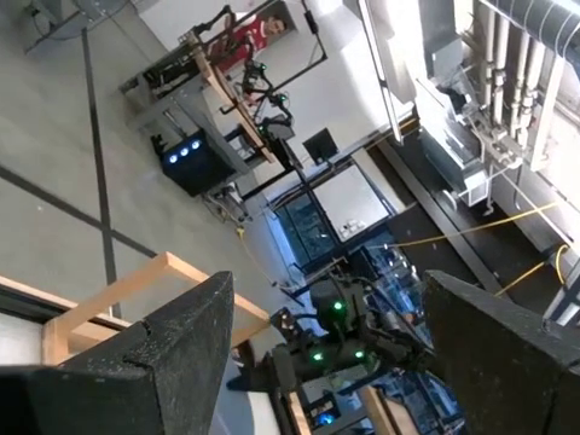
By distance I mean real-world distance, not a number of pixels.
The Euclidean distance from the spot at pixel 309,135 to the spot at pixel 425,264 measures 2.26 m.
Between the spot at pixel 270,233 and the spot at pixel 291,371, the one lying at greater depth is the spot at pixel 270,233.
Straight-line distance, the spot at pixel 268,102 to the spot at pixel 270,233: 2.17 m.
